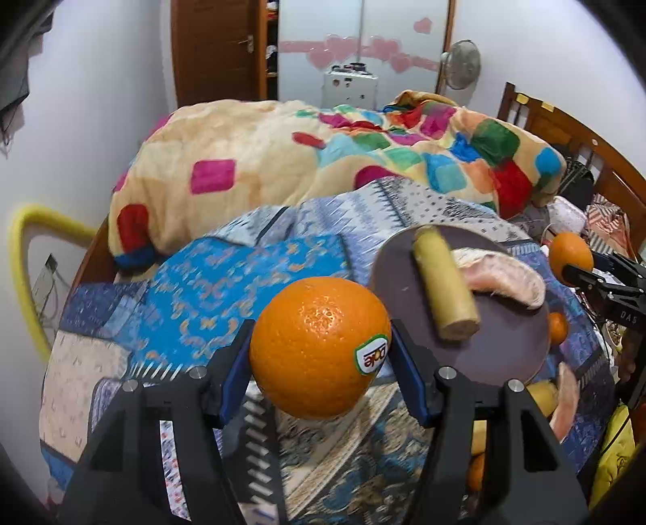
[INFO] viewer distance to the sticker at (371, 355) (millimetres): 87
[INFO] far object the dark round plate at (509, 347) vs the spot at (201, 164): spot at (201, 164)
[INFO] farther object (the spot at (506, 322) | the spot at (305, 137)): spot at (305, 137)
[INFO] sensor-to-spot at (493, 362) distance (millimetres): 157
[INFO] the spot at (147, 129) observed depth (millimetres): 1449
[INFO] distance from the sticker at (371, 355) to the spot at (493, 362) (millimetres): 150
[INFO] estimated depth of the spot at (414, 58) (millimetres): 1423
